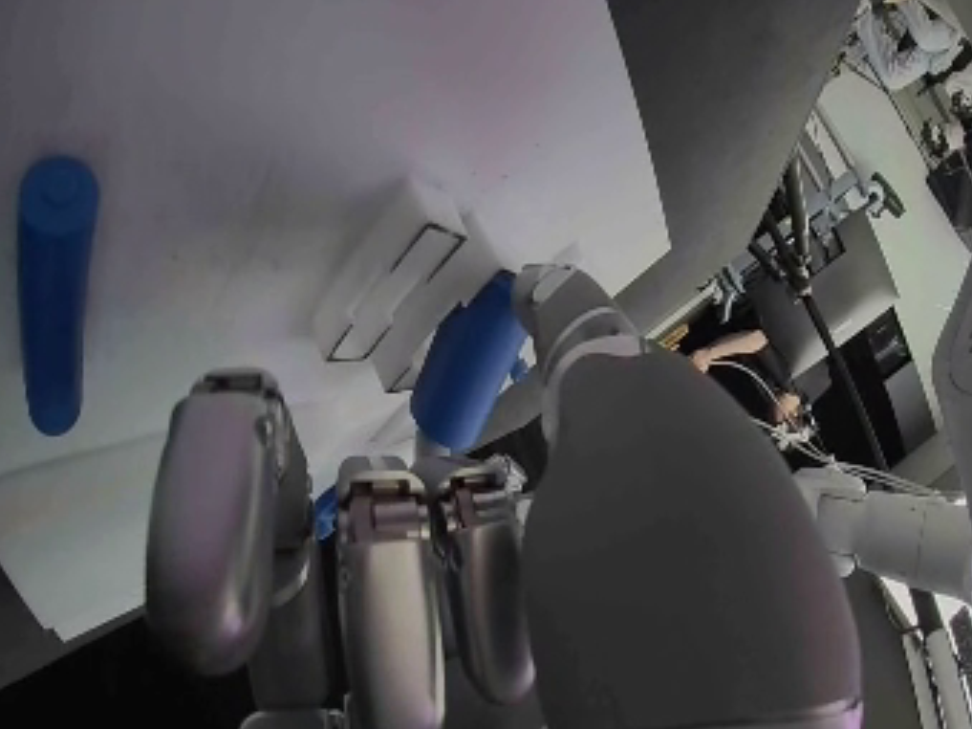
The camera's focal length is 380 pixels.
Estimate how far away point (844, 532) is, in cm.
41.9
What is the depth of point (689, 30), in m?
0.10
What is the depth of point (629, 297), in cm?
39.2
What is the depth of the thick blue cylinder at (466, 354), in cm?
13.8
